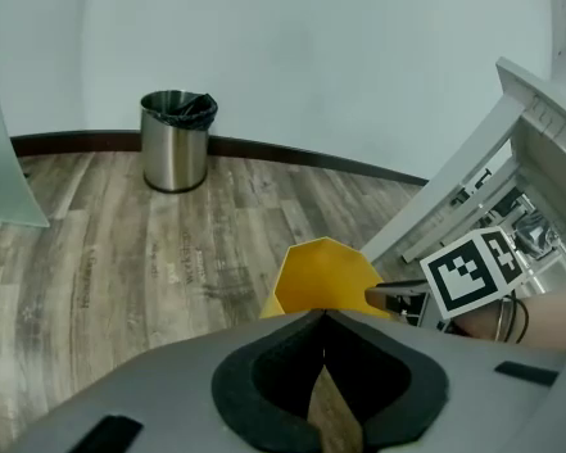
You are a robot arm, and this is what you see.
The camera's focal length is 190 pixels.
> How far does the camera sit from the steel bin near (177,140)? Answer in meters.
approx. 0.537 m
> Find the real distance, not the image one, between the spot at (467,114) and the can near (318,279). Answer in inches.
approx. 74.1 in
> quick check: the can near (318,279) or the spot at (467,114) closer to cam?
the can near (318,279)
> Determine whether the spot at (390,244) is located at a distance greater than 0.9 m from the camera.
no
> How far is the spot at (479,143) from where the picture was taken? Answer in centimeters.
approx. 22.3 cm
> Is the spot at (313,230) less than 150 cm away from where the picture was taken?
yes
